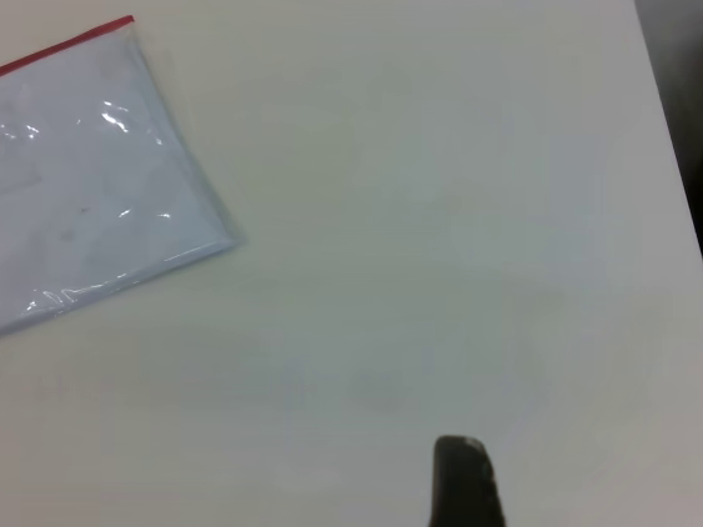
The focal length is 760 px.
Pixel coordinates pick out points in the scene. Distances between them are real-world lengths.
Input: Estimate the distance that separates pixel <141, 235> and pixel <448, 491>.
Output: 0.481 m.
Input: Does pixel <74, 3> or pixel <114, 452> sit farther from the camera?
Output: Pixel <74, 3>.
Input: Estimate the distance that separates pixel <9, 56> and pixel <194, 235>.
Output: 0.244 m.
